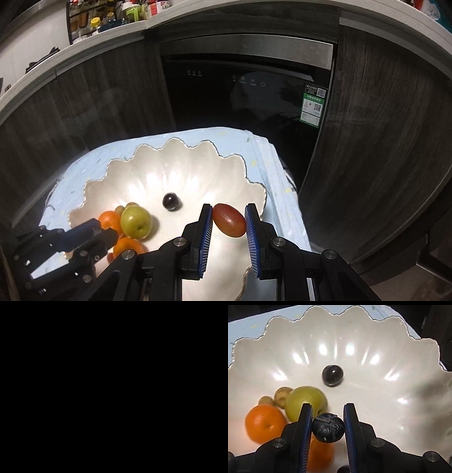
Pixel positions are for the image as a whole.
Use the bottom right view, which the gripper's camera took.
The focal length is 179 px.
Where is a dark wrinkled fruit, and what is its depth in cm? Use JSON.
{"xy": [328, 427], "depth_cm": 10.9}
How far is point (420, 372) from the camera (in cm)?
20.9
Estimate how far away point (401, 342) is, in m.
0.229
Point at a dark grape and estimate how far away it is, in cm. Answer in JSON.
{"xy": [332, 375], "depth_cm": 22.8}
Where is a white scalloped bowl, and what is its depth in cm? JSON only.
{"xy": [389, 339], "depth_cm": 23.9}
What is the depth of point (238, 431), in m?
0.174
